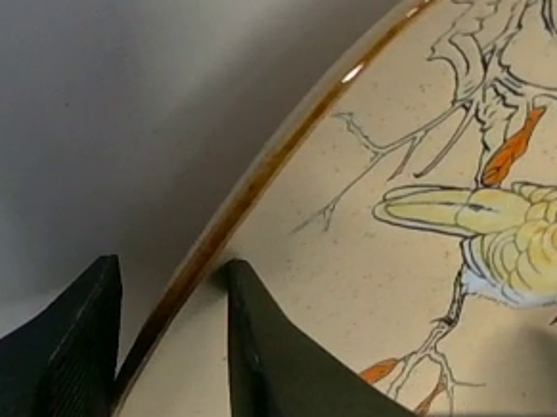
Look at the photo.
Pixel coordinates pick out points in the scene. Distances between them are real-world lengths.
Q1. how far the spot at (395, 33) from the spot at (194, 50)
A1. 3.4 centimetres

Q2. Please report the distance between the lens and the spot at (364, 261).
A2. 15.6 centimetres

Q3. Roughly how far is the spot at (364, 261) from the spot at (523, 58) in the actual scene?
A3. 4.9 centimetres

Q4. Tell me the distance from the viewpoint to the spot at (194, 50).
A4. 12.1 centimetres

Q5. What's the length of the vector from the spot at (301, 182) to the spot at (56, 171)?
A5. 4.3 centimetres

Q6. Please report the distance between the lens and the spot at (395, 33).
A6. 12.6 centimetres

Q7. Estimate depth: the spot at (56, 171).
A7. 12.6 centimetres

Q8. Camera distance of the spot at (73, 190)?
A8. 13.0 centimetres

